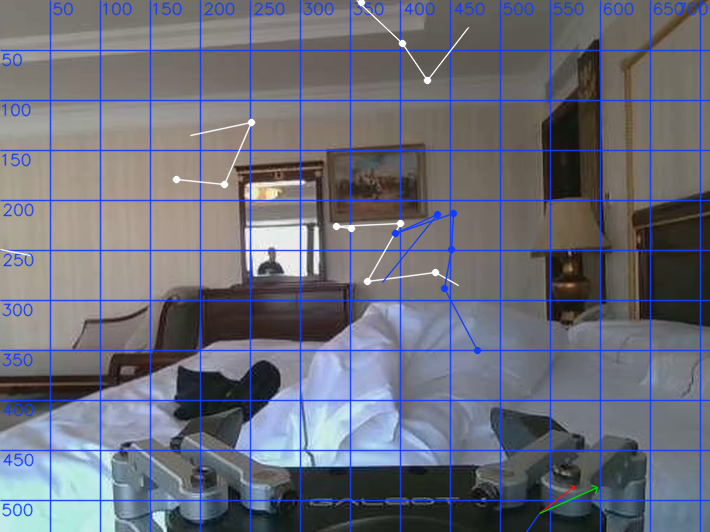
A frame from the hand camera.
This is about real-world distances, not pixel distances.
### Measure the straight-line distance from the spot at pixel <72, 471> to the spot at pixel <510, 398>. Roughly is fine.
0.9 m

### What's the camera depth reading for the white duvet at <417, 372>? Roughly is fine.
1.2 m

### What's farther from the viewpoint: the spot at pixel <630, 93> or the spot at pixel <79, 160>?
the spot at pixel <79, 160>

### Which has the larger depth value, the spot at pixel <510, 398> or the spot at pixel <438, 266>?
the spot at pixel <438, 266>

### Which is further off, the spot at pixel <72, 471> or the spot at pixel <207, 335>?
the spot at pixel <207, 335>

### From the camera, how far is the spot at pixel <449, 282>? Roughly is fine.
4.5 m

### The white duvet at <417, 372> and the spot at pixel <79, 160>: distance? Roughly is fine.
4.4 m

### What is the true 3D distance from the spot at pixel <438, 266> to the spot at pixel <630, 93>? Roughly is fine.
2.0 m

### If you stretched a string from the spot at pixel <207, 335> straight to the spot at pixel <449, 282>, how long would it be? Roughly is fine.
2.0 m

